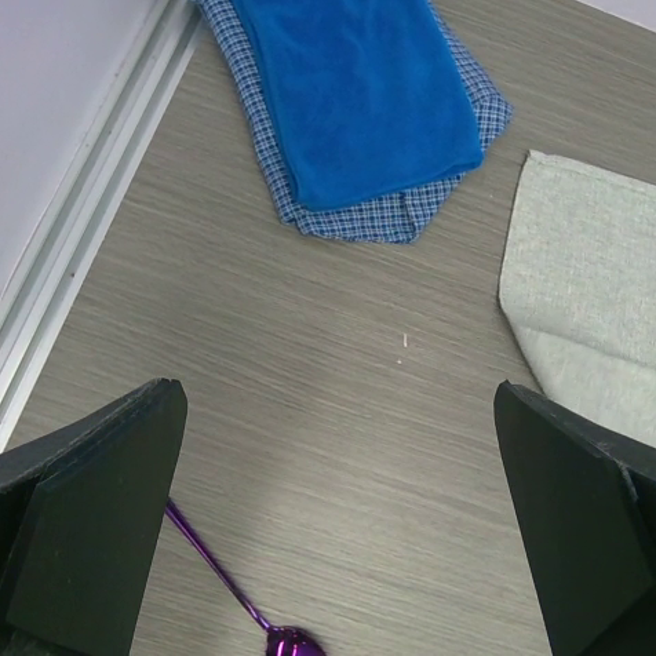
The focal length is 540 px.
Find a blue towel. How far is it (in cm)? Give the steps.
Position in the image: (370, 108)
Endpoints: (268, 108), (448, 52)
Apparent span = √((448 − 268)² + (108 − 52)²) = 189 px
Real span ≈ 15.0 cm
Distance = focal length × real span ÷ apparent span = 540 × 15.0 ÷ 189 = 42.9 cm
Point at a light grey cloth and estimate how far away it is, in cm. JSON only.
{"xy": [645, 296], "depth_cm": 45.3}
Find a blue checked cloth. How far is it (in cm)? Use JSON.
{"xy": [394, 218], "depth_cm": 42.8}
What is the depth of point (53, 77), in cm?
38.0
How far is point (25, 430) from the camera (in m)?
0.376
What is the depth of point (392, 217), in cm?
42.8
